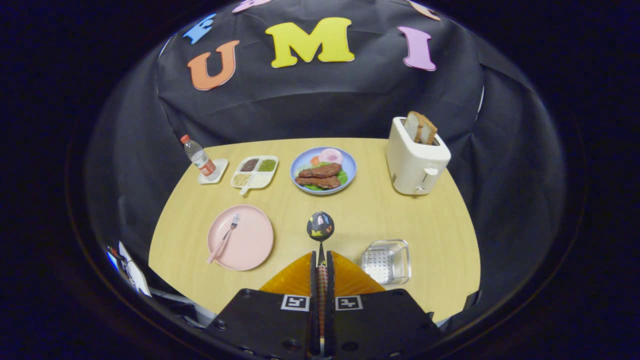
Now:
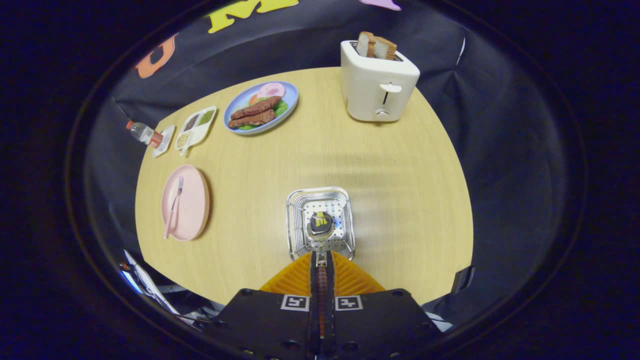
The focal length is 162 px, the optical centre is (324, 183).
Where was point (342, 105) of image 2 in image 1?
[389, 179]
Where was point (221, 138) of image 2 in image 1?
[286, 190]
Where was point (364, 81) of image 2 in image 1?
[414, 167]
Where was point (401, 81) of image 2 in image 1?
[438, 165]
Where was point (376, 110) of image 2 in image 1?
[416, 186]
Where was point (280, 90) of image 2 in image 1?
[339, 157]
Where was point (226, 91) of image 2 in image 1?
[285, 143]
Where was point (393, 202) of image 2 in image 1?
[423, 254]
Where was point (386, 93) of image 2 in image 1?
[426, 174]
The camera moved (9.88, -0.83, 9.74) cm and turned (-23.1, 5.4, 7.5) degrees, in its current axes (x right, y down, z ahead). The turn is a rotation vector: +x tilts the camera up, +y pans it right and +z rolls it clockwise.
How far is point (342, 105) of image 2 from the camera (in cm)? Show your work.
Same point in image 1: (389, 179)
Lens distortion: too large to triangulate
Depth ≈ 35.0 cm
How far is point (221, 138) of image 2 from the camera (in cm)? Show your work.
Same point in image 1: (286, 190)
Lens distortion: too large to triangulate
Depth ≈ 34.7 cm
